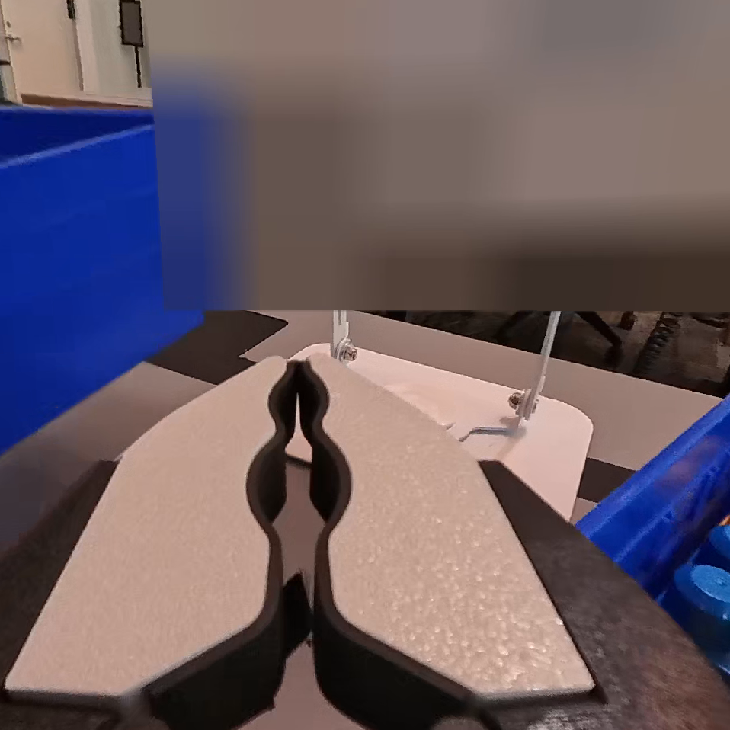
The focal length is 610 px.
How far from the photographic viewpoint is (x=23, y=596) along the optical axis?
6.8 cm

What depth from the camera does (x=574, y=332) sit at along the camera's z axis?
252.3cm

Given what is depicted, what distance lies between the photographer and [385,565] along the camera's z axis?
77 millimetres

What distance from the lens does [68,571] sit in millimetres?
72

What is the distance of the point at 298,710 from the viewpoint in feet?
0.743

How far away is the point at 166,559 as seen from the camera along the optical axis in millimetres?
75

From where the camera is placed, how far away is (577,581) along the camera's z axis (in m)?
0.078

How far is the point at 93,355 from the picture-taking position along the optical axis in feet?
0.840

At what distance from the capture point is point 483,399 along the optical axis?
17.99 inches
